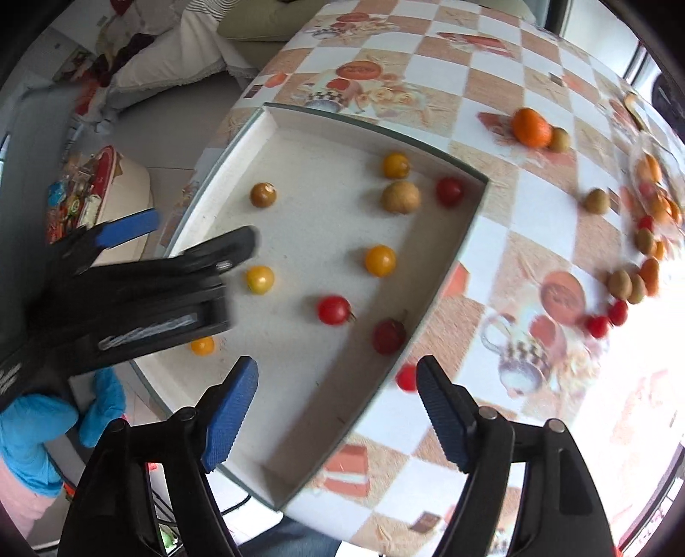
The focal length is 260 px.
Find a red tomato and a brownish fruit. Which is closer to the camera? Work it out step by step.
Red tomato: pixel (334, 310), depth ~ 17.1 cm
Brownish fruit: pixel (262, 195), depth ~ 19.7 cm
Comparison: 17.1 < 19.7
Answer: red tomato
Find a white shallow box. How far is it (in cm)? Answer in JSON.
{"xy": [321, 235], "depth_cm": 19.6}
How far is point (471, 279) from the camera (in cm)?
17.1
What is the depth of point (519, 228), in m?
0.16
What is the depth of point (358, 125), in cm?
17.1
